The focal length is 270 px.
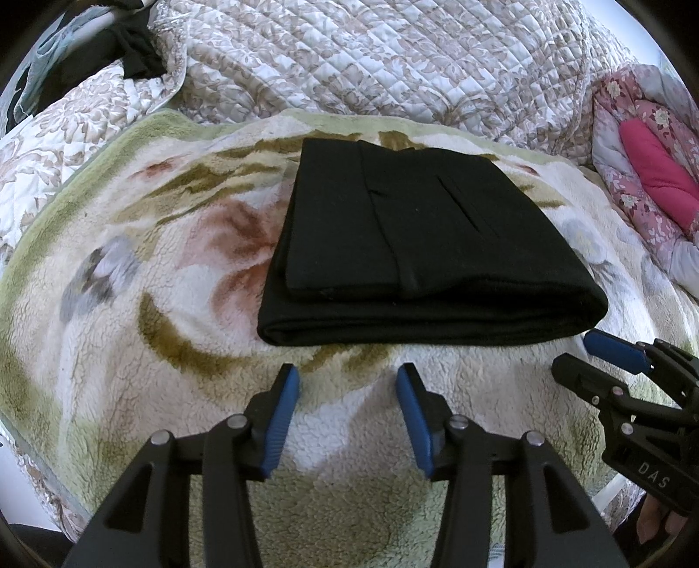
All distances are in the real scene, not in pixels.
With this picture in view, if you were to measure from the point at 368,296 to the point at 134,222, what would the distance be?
0.696ft

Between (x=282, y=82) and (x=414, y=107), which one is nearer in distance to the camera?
(x=282, y=82)

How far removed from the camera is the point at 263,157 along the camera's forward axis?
235mm

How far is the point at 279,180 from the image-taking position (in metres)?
0.233

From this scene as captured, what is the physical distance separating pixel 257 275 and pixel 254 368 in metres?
0.068

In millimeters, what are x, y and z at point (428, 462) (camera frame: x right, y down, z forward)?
(24, 47, 65)

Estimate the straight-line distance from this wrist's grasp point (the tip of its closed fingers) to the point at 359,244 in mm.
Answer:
63

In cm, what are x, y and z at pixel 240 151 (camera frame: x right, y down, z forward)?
(-10.8, -15.3, 23.0)

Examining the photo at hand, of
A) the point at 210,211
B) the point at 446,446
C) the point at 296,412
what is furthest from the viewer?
the point at 210,211

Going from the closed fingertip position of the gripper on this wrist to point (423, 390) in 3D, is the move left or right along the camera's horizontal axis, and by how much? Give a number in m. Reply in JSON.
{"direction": "right", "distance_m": 0.030}

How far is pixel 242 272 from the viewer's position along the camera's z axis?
171mm

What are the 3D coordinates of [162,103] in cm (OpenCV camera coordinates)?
(-29.0, -31.1, 26.2)

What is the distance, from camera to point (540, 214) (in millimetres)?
169

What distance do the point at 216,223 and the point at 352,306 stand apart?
129 mm

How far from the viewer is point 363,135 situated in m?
0.302

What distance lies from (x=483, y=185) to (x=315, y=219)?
0.492ft

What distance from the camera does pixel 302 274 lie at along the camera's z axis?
117mm

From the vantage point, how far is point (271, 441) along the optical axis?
0.073 metres

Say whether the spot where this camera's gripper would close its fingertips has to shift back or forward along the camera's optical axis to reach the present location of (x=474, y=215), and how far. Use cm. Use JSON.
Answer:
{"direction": "forward", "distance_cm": 2.7}

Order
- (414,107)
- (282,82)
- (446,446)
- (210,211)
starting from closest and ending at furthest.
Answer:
(446,446) < (210,211) < (282,82) < (414,107)

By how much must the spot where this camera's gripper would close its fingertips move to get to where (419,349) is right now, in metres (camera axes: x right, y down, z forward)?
(0.038, -0.010, 0.001)

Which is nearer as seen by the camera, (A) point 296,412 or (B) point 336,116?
(A) point 296,412

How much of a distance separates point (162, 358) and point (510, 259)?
195 mm

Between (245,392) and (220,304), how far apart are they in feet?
0.199

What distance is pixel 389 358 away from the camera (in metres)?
0.129

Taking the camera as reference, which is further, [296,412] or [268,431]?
[296,412]

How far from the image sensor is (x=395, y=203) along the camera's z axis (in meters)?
0.159
